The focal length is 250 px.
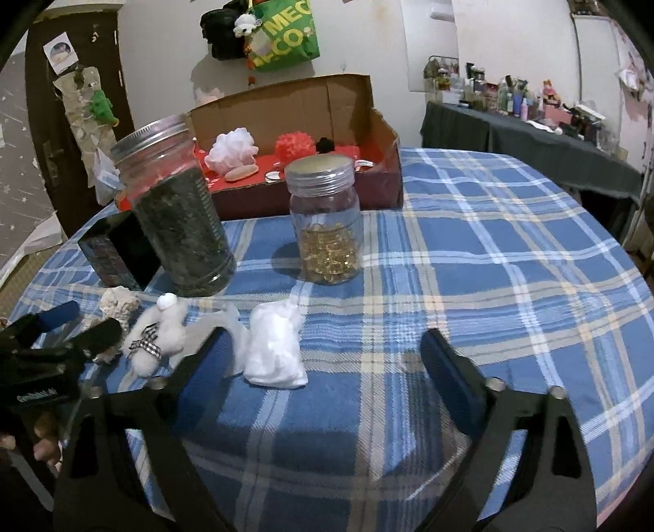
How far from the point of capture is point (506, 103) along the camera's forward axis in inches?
33.11

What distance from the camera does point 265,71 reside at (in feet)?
3.095

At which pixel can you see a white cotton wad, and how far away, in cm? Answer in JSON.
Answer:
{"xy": [276, 346], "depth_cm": 11.7}

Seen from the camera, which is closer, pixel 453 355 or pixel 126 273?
pixel 453 355

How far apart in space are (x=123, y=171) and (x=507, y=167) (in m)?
0.464

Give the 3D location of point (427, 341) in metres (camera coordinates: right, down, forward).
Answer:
(0.045, 0.036, 0.101)

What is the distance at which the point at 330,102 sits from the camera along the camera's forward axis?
38.4 centimetres

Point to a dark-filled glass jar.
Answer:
[176, 205]

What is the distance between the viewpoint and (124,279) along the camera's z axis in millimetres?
181

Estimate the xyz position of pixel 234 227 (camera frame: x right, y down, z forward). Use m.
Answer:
(-0.089, -0.033, 0.236)

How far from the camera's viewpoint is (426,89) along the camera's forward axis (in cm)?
101.4

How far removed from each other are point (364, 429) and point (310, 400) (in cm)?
3.0

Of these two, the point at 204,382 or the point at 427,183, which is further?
the point at 427,183

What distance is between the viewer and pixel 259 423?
9.9 centimetres

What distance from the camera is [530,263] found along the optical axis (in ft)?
0.495

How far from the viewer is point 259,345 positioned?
0.119 meters

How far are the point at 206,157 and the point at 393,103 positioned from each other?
1.117 meters

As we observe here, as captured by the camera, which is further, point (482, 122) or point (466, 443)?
point (482, 122)

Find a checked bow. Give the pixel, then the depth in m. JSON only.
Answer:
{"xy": [148, 344], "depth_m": 0.119}

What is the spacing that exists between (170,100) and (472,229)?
1.717 meters
